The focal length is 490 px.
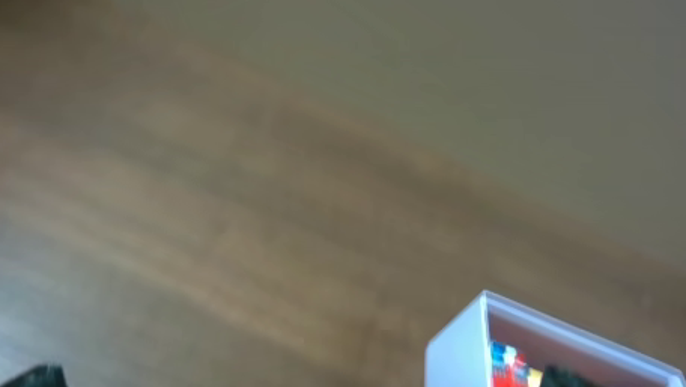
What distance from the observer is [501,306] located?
400 millimetres

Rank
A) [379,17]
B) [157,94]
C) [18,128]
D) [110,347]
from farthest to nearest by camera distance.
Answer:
[379,17], [157,94], [18,128], [110,347]

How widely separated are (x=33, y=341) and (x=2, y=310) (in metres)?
0.03

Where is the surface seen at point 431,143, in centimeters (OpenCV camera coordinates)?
(12.0, -6.7, 68.8)

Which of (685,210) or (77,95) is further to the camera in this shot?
(685,210)

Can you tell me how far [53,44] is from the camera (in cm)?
54.8

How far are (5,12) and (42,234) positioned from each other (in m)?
0.34

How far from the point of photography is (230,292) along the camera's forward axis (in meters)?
0.41

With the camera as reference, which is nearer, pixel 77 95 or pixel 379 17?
pixel 77 95

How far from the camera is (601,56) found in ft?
1.89

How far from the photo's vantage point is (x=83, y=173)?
17.15 inches

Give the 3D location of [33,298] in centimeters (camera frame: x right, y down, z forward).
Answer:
(-22.8, 7.8, 33.8)

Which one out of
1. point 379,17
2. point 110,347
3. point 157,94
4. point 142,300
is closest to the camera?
point 110,347

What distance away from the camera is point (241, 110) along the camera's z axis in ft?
1.96

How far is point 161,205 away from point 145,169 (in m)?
0.05

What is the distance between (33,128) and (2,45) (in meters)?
0.14

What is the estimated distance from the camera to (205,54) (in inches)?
25.80

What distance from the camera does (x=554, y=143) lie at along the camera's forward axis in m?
0.65

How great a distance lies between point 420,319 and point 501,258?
17.1cm

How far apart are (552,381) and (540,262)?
565 mm

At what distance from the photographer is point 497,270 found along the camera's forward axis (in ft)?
1.88

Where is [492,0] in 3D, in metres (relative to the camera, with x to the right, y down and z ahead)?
(0.164, -0.211, 0.561)

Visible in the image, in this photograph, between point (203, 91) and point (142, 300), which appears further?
point (203, 91)
